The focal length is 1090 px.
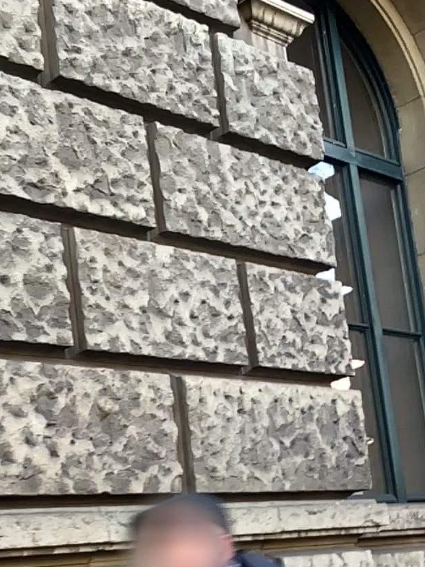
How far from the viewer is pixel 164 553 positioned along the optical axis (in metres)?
2.36

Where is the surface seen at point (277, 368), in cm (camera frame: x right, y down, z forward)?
(27, 35, 446)

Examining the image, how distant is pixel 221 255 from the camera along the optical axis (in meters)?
4.42

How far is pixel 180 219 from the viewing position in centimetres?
429

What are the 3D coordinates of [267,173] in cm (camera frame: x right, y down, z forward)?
(24, -48, 484)

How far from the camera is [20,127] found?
381 centimetres

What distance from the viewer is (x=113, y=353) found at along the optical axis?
3825 millimetres

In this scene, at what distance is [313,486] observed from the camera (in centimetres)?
443

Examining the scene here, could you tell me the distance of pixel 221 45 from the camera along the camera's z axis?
15.8 ft

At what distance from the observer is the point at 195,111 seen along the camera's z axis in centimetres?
455

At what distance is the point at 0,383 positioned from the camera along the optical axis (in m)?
3.44
